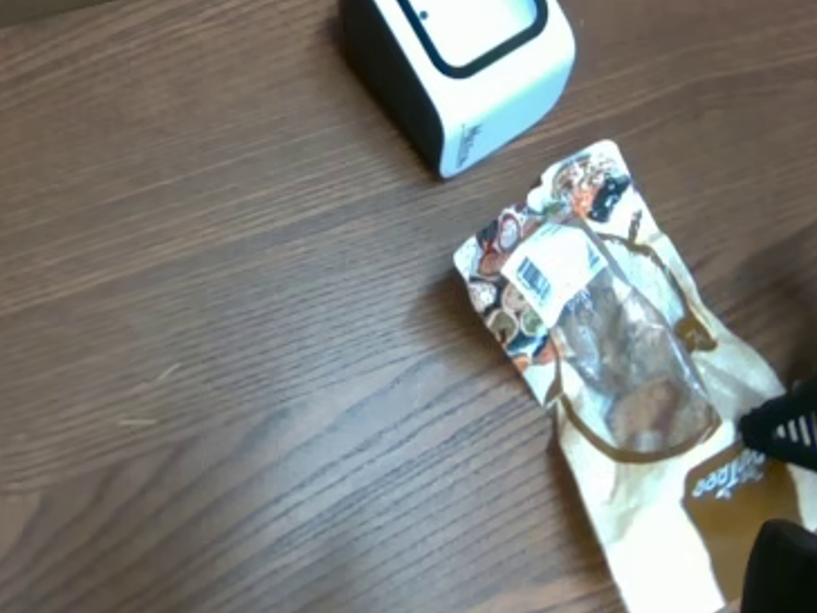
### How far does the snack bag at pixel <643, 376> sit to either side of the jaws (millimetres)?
The left-right offset of the snack bag at pixel <643, 376> with respect to the end effector is 153mm right.

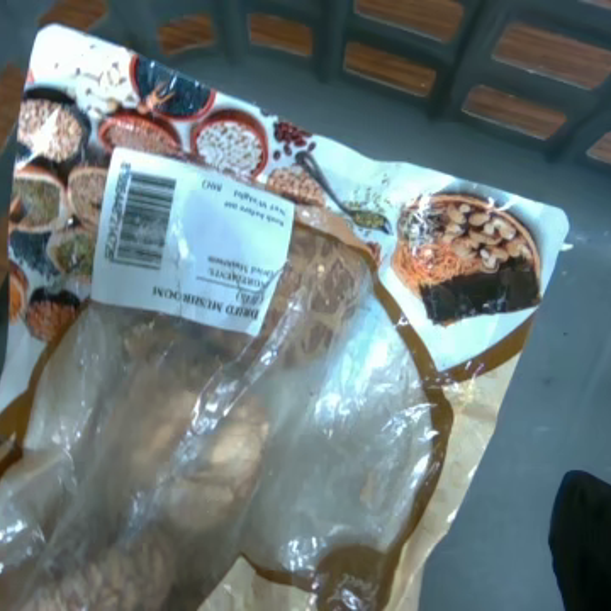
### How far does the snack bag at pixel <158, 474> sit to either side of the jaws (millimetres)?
The left-right offset of the snack bag at pixel <158, 474> with respect to the end effector is 24mm left.

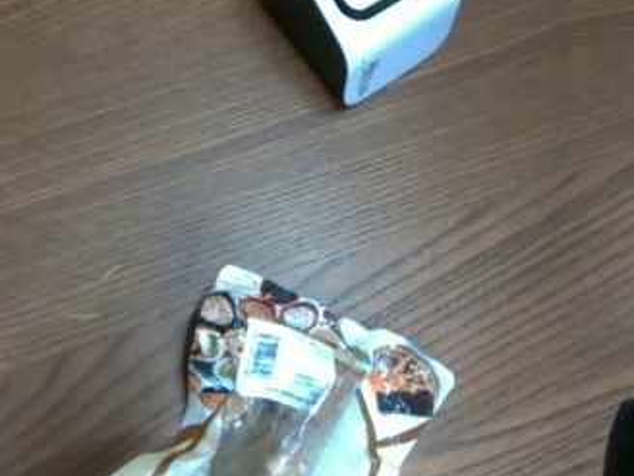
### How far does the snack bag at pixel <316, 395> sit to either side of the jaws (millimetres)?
The left-right offset of the snack bag at pixel <316, 395> with respect to the end effector is 26mm right.

